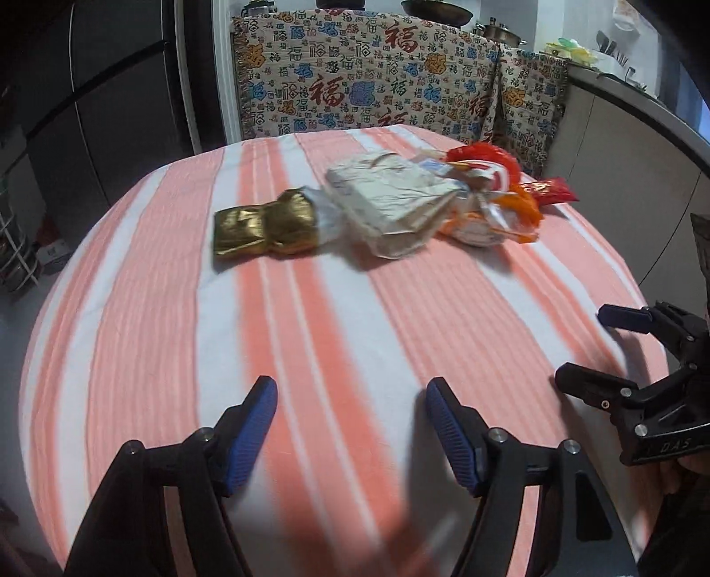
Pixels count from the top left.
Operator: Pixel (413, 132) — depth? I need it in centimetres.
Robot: It's about 39.1 cm away.
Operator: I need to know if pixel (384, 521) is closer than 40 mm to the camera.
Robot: No.
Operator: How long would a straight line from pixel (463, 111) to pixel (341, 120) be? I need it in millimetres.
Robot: The distance is about 503 mm.
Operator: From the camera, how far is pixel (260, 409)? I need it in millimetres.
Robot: Approximately 97 mm.
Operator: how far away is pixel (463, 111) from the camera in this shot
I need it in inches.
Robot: Somewhere near 32.5 in.
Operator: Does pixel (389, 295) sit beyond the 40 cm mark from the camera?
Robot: No.
